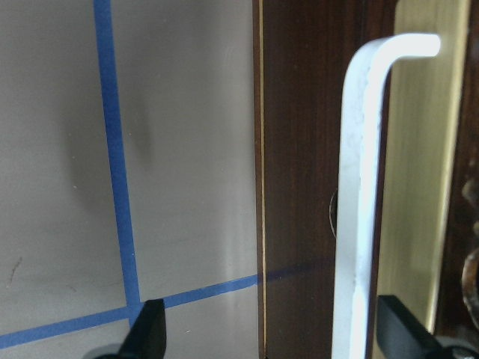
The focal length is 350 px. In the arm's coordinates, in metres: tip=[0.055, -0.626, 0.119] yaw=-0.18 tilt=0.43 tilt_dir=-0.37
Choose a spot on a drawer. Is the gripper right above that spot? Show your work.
Drawer: at (299, 149)
Going straight down, the gripper lands at: (193, 227)
Gap right in the image ≈ 0.055 m
Gap up in the image ≈ 0.064 m
Image right, in the arm's axes = (cos(yaw), sin(yaw)) = (cos(-0.18), sin(-0.18)) = (0.984, -0.179)
Image up, in the arm's axes = (-sin(yaw), cos(yaw)) = (0.179, 0.984)
Move = gap right × image right + gap up × image up = 0.055 × (0.984, -0.179) + 0.064 × (0.179, 0.984) = (0.066, 0.053) m
New position = tip + move = (0.055, -0.626) + (0.066, 0.053) = (0.121, -0.573) m
Distance to move = √(0.066² + 0.053²) = 0.085 m
Lined up (within 0.02 m)? 0.085 ≥ 0.02, so no
